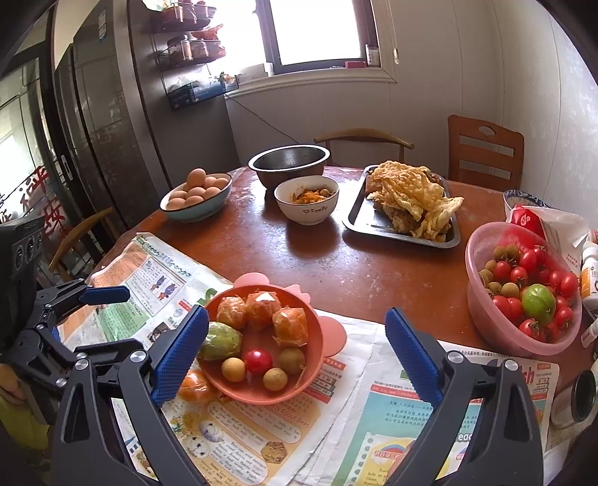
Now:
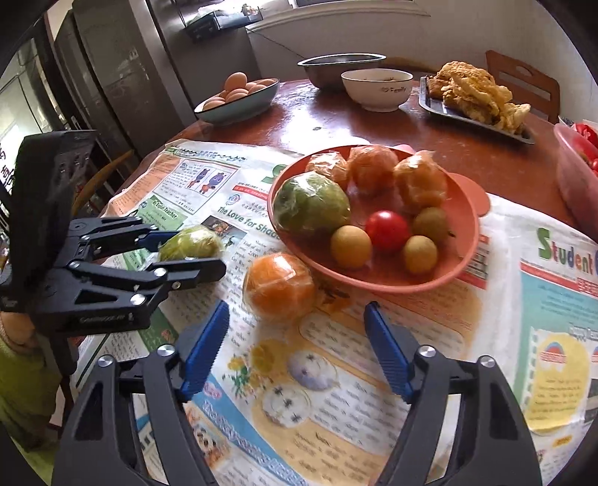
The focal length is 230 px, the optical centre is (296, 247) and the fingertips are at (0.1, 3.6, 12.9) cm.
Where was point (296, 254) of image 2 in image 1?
[202, 371]
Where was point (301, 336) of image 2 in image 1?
[207, 412]
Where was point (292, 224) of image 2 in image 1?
[198, 356]
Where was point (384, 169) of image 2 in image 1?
[266, 316]
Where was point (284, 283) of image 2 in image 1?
[191, 389]
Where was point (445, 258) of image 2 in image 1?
[295, 383]
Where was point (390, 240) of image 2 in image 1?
[257, 369]
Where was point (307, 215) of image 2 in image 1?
[205, 354]
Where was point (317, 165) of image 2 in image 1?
[223, 308]
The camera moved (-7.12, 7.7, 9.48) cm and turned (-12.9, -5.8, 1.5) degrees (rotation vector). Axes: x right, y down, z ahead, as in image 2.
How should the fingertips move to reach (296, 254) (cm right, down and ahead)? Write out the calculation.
Same point in image 1: (202, 371)
Lens distortion: too large to triangulate
Estimated depth ≈ 13.5 cm
Right of the camera = (x - centre x) × depth / focal length = (296 - 296) × 13.5 / 230 = 0.0 cm
Down from the camera = (y - centre y) × depth / focal length = (254 - 247) × 13.5 / 230 = 0.4 cm
From the fingertips = (right, down, depth) - fingertips = (0.0, 0.4, 13.5) - (0.1, 3.6, 12.9) = (-0.1, -3.2, 0.6) cm
Between the fingers? no
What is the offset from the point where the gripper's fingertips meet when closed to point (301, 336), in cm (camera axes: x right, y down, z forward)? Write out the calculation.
Same point in image 1: (207, 412)
Lens distortion: too large to triangulate
Estimated depth ≈ 12.8 cm
Right of the camera ≈ 0.3 cm
Down from the camera ≈ 5.3 cm
From the fingertips = (right, down, depth) - fingertips = (0.3, 5.3, 12.8) - (0.1, 3.6, 12.9) = (0.2, 1.7, -0.1) cm
Between the fingers? maybe
